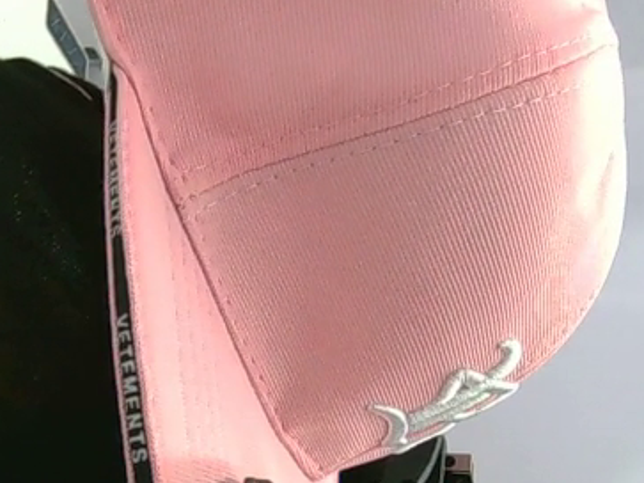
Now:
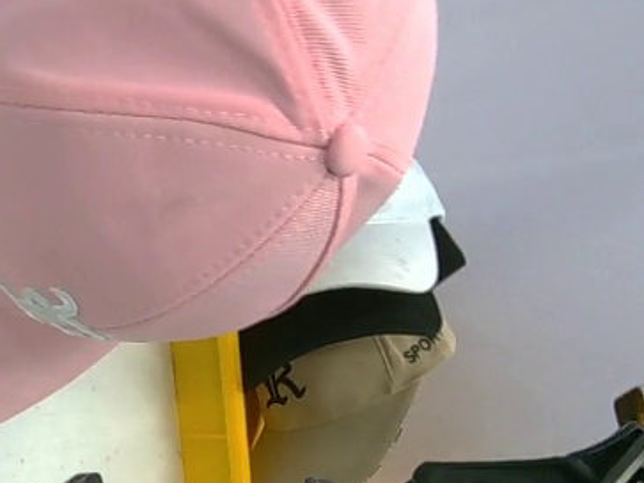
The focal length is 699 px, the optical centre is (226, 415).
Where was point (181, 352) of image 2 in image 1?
out of view
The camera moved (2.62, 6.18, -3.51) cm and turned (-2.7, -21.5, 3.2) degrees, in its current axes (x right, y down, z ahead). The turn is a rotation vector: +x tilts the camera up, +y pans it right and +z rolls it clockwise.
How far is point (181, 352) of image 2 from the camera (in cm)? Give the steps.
Match in image 1: out of view, so can't triangulate
Depth by eye ≈ 53.6 cm
